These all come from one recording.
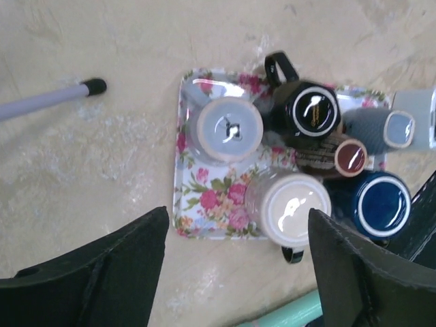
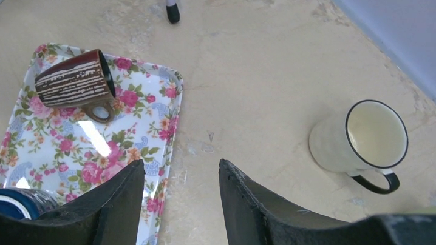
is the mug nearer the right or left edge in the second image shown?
Left.
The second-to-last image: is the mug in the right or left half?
Right.
